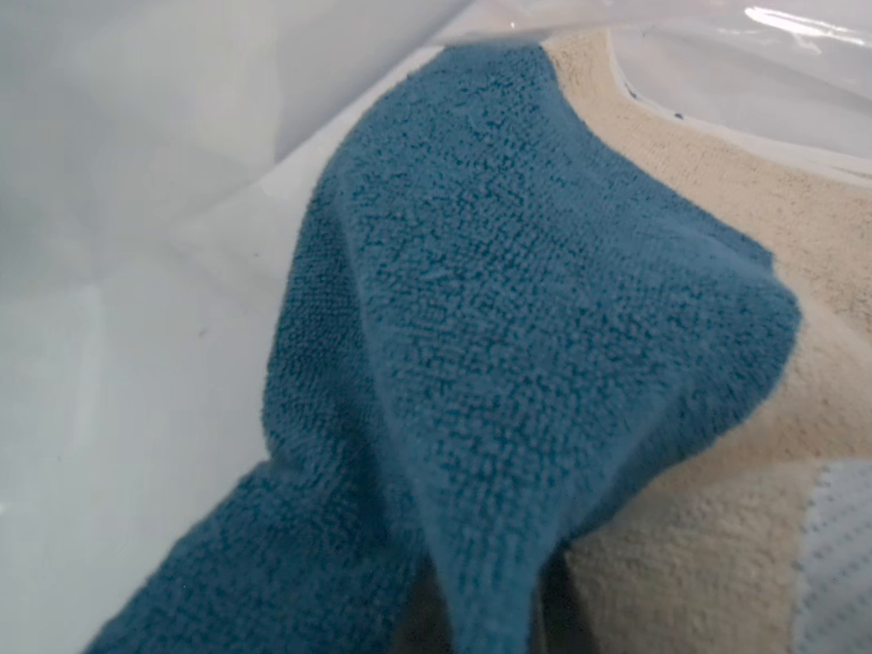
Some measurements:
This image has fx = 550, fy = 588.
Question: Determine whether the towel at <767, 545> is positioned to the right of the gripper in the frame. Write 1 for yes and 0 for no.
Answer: 1

